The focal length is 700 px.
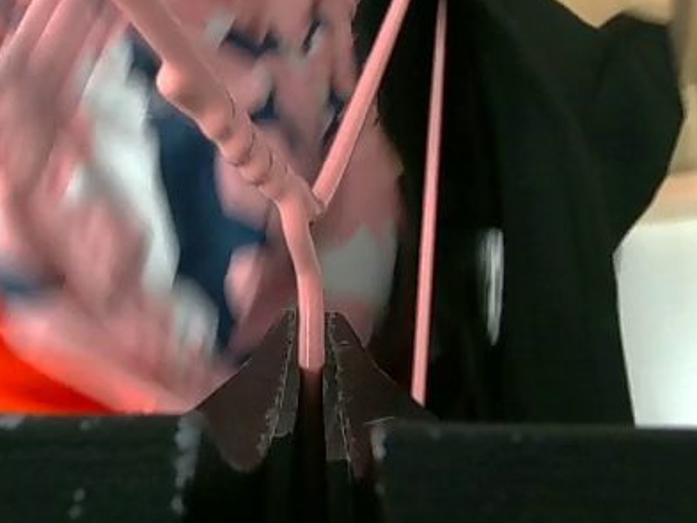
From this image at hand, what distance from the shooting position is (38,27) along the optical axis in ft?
0.66

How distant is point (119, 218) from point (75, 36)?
0.194ft

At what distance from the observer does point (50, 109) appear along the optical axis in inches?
7.78

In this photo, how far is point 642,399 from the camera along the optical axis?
0.49 m

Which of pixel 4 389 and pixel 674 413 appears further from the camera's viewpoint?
pixel 674 413

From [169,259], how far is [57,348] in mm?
42

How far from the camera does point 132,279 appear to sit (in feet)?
0.68

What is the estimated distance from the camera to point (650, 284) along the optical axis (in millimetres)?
497

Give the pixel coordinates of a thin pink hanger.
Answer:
(309, 281)

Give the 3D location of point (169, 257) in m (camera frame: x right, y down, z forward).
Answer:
(-0.056, -0.002, 0.212)

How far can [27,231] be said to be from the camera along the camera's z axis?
0.19 meters

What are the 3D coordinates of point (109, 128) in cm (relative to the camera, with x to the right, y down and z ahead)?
(-7.5, -4.2, 20.9)

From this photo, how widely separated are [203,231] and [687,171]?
37.4cm

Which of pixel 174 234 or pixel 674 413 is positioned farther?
pixel 674 413

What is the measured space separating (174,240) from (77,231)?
0.03m

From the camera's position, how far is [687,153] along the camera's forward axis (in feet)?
1.55

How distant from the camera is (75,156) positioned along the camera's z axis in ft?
0.66
